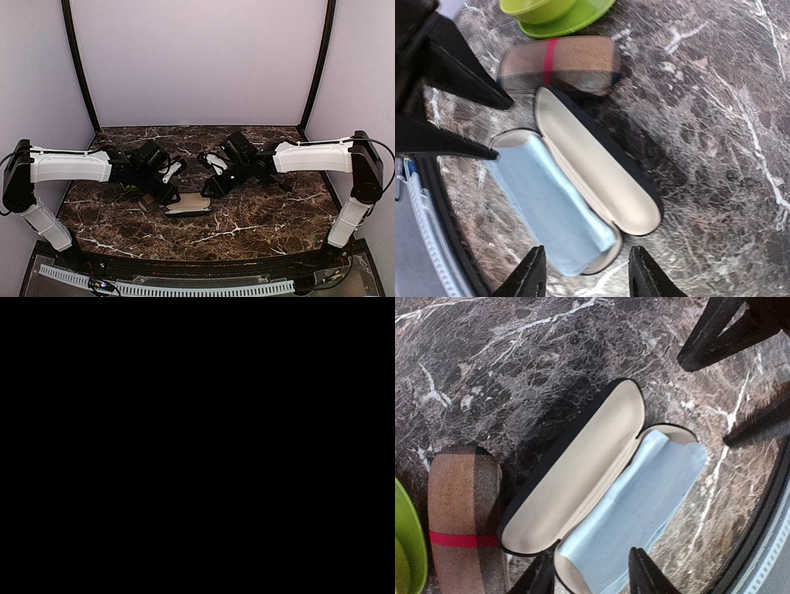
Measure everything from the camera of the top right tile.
Q: Estimate how far from the lens the closed brown striped case seen at (559, 64) is. In millimetres, please. Reply in plain English.
A: The scene depth at the closed brown striped case seen at (559, 64) is 193 mm.
Q: What's the z-distance of point (501, 49) from the camera? In millimetres, please. Reply in plain English.
A: Along the camera's viewing axis, point (501, 49) is 281 mm out.
Q: Depth reading at the light blue cloth seen at (549, 204)? In millimetres, please. Reply in plain English.
A: The camera sees the light blue cloth seen at (549, 204) at a depth of 180 mm.
Q: From the camera's point of view, is point (738, 212) or the lime green dish seen at (555, 10) farther away? Reply in plain English.
A: Of the pair the lime green dish seen at (555, 10) and point (738, 212), the one farther out is the lime green dish seen at (555, 10).
Q: What's the range from the camera to point (663, 13)? In millimetres, please. Reply in plain English.
A: Relative to the camera, point (663, 13) sits at a depth of 203 mm.
Q: What depth does the camera see point (606, 214) at? In millimetres, please. Reply in plain English.
A: As far as I can tell, point (606, 214) is 181 mm from the camera.
Q: Would you say point (541, 163) sits under 100 mm away from the camera? Write 1 for yes and 0 for no.
A: 0
Q: what is distance between the lime green dish seen at (555, 10) and point (663, 13)
In millimetres, please. Reply in plain English.
A: The estimated distance from point (663, 13) to the lime green dish seen at (555, 10) is 129 mm.
